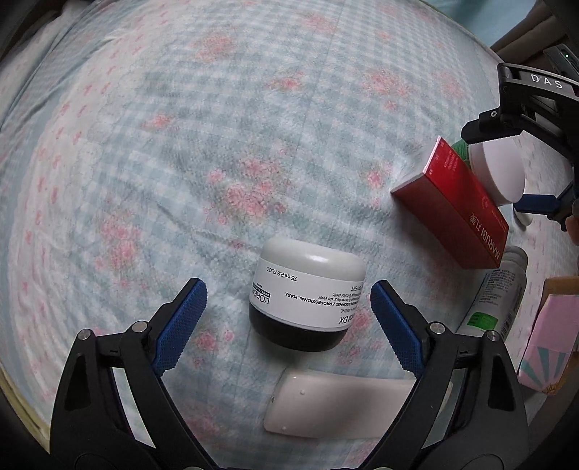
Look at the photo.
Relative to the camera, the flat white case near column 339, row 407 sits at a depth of 10.5 cm.
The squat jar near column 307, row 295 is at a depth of 9.0 cm.
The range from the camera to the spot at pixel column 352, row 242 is 14.0 cm.
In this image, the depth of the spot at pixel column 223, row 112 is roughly 14.7 cm.
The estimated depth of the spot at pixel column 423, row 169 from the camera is 11.4 cm.
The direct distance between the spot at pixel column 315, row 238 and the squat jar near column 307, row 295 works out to 5.3 cm.
